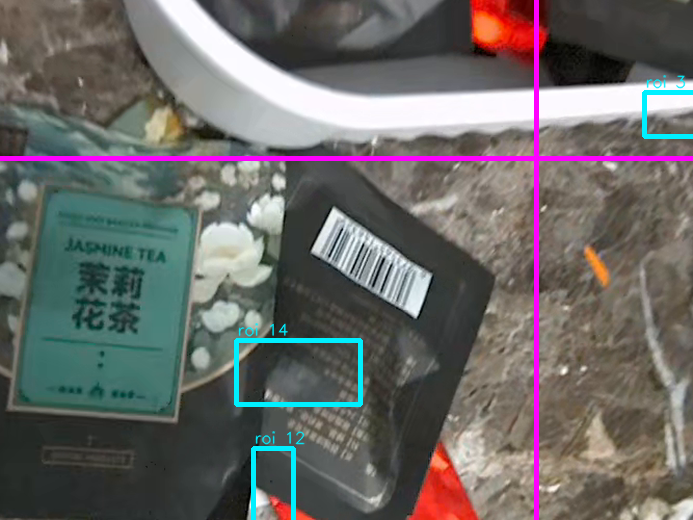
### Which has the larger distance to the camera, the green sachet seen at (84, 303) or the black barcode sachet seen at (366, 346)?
The black barcode sachet.

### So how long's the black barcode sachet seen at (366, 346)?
88 mm.

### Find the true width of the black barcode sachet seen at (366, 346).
56 mm.

